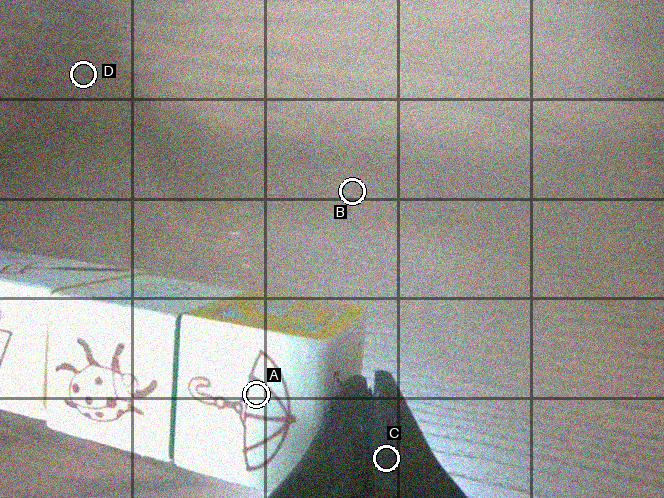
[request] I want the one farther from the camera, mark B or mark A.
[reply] mark B
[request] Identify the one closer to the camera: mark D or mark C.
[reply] mark C
